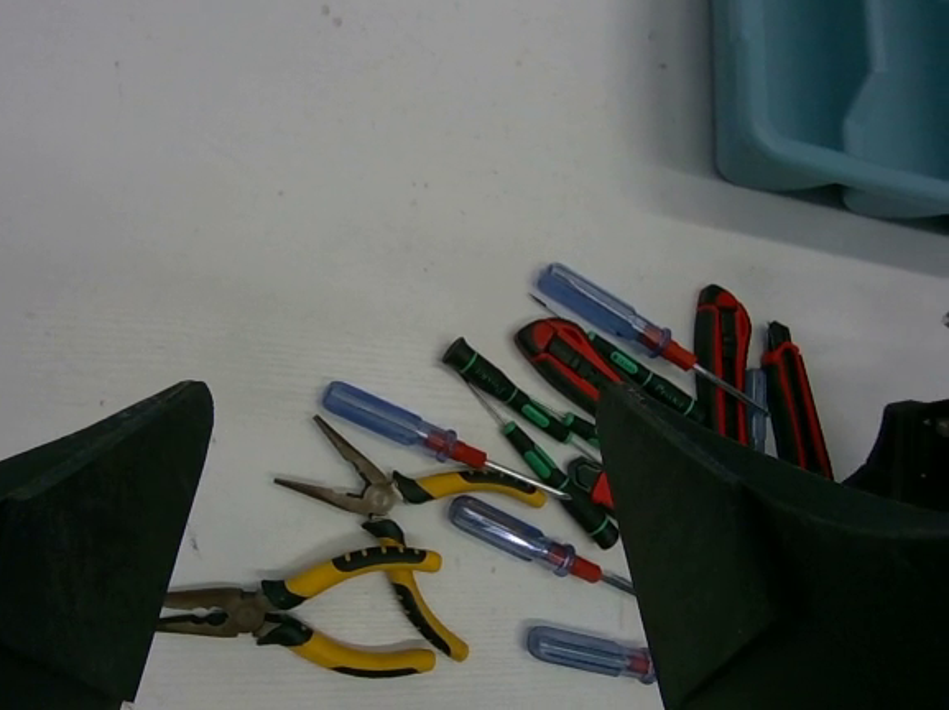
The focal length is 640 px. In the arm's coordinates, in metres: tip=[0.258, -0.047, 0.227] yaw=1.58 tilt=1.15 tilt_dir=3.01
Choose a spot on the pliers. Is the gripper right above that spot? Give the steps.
Pliers: at (237, 610)
Going straight down, the gripper lands at: (300, 449)
Offset right in the image ≈ -0.030 m
Offset up in the image ≈ -0.083 m
Image right, in the arm's axes = (cos(yaw), sin(yaw)) = (cos(1.58), sin(1.58)) = (-0.009, 1.000)
Image up, in the arm's axes = (-sin(yaw), cos(yaw)) = (-1.000, -0.009)
Move = offset right × image right + offset up × image up = -0.030 × (-0.009, 1.000) + (-0.083) × (-1.000, -0.009) = (0.083, -0.029) m
Goal = tip + move = (0.258, -0.047) + (0.083, -0.029) = (0.341, -0.076) m
Distance to move = √(0.083² + (-0.029)²) = 0.088 m
Lined up (within 0.02 m)? 0.088 ≥ 0.02, so no
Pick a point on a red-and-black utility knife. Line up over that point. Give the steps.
Red-and-black utility knife: at (790, 398)
Going straight down, the gripper lands at: (300, 449)
Offset right in the image ≈ 0.337 m
Offset up in the image ≈ 0.038 m
Image right, in the arm's axes = (cos(yaw), sin(yaw)) = (cos(1.58), sin(1.58)) = (-0.009, 1.000)
Image up, in the arm's axes = (-sin(yaw), cos(yaw)) = (-1.000, -0.009)
Move = offset right × image right + offset up × image up = 0.337 × (-0.009, 1.000) + 0.038 × (-1.000, -0.009) = (-0.041, 0.337) m
Goal = tip + move = (0.258, -0.047) + (-0.041, 0.337) = (0.217, 0.290) m
Distance to move = √((-0.041)² + 0.337²) = 0.339 m
Lined up before the move (within 0.02 m)? 0.339 ≥ 0.02, so no
